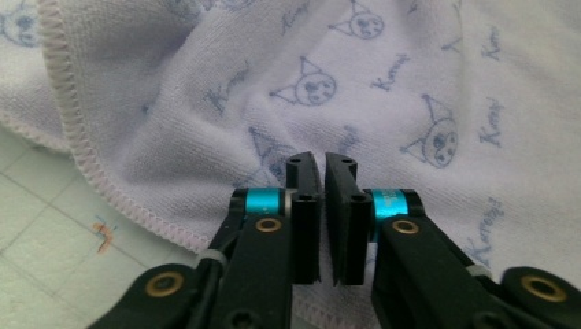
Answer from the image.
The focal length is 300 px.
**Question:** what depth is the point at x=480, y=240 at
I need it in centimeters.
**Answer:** approximately 9.7 cm

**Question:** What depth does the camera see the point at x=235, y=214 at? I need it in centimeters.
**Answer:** approximately 8.1 cm

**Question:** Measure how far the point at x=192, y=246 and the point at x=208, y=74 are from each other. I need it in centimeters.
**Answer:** approximately 5.9 cm

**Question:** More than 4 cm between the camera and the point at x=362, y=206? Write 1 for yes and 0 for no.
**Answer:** 1

